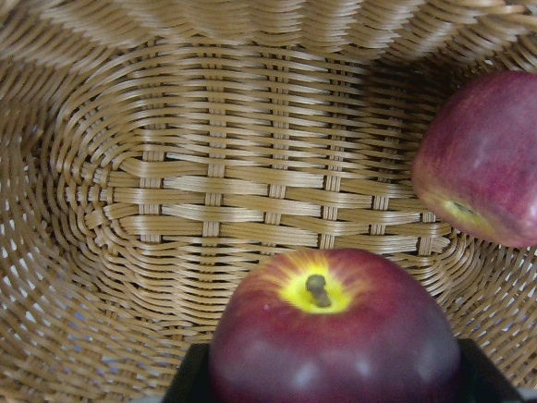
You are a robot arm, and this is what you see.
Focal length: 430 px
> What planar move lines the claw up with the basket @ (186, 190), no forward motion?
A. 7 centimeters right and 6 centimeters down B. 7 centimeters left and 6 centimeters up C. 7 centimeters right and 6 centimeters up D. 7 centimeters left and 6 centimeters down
B
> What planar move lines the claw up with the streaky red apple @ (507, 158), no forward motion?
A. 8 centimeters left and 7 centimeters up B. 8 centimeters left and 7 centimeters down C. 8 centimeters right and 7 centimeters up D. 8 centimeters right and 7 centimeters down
C
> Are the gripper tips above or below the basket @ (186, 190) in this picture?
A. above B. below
B
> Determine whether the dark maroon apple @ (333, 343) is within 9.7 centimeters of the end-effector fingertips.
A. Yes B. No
A
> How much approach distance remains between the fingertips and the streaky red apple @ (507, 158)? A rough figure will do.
3 centimeters.
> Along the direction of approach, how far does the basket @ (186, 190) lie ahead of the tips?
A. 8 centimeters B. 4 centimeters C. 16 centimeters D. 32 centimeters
A
